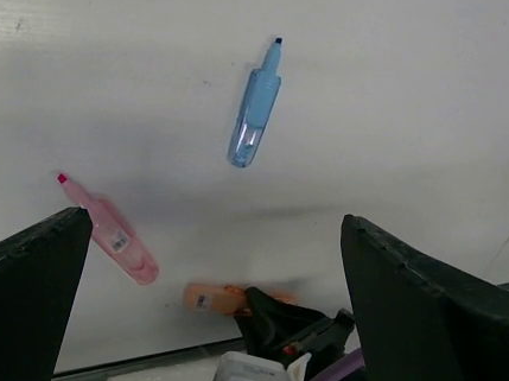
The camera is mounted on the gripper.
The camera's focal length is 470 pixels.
> Where's the blue marker near 261,90 relative to the claw, left or right?
right
> Is the pink marker near 114,235 at a distance of less than 40 centimetres from the tips of the gripper fingers? Return a boolean.
true
> Distance from the jaw tips to the blue marker near 261,90 along the approach axis?
~21.7 centimetres
